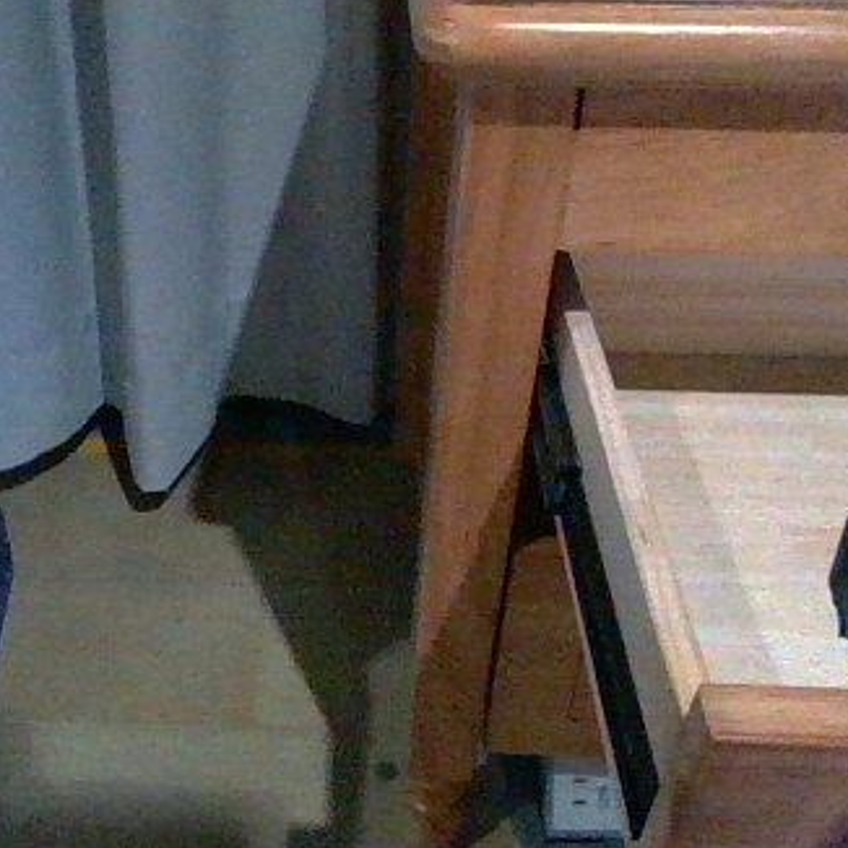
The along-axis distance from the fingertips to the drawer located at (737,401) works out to 25.4 cm.
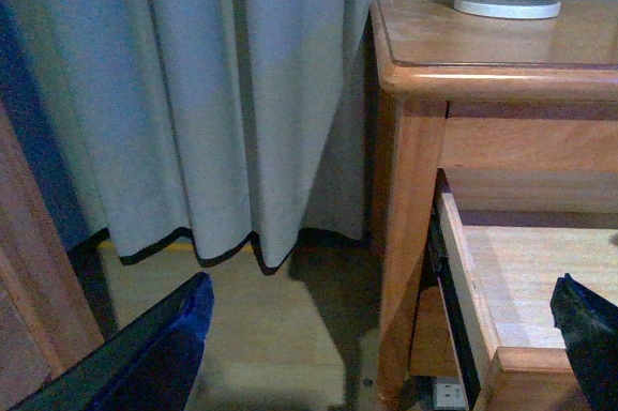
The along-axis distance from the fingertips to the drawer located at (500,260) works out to 21.5 cm.
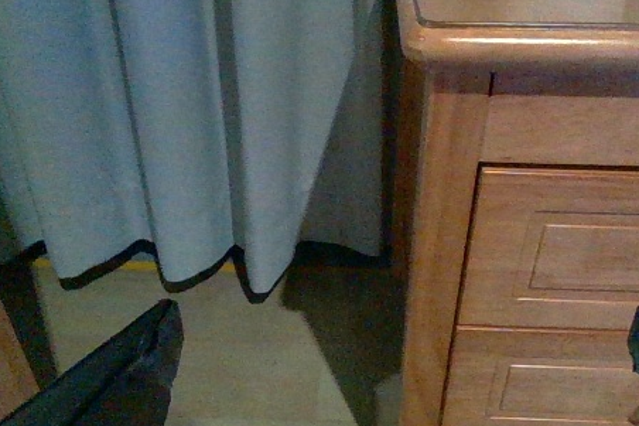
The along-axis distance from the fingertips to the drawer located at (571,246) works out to 25.1 cm.
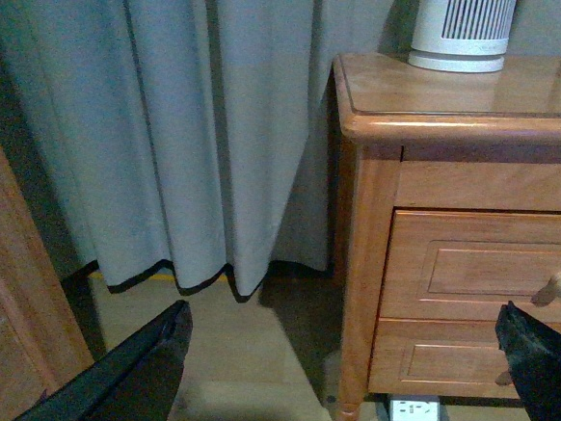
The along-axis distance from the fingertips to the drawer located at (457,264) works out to 25.1 cm.
